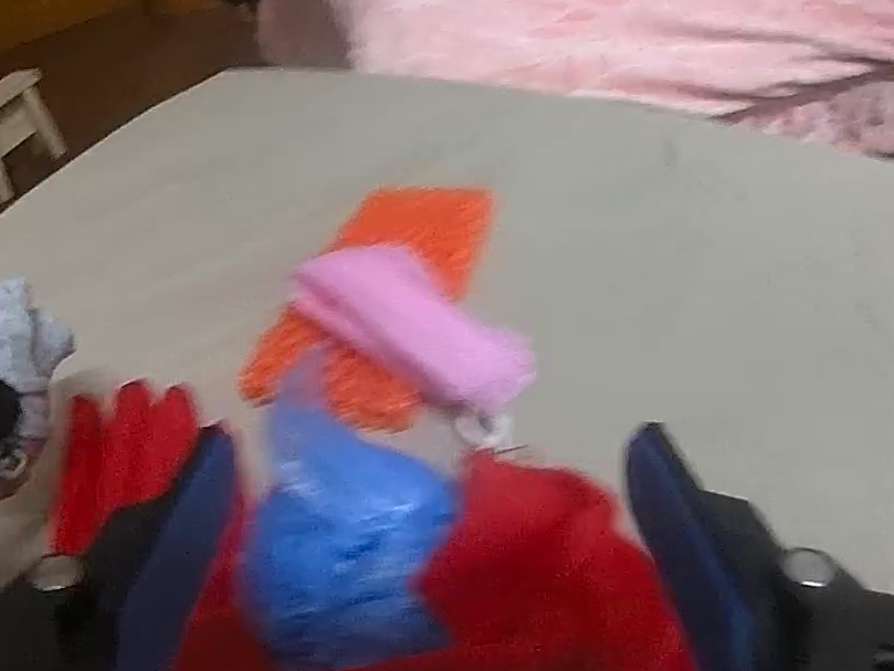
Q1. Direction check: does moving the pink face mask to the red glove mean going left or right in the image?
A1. left

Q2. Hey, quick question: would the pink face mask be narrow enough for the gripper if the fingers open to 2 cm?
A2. no

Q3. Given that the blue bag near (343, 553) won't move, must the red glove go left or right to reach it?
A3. right

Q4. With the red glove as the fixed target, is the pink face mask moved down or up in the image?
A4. down

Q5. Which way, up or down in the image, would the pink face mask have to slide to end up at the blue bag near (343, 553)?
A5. down

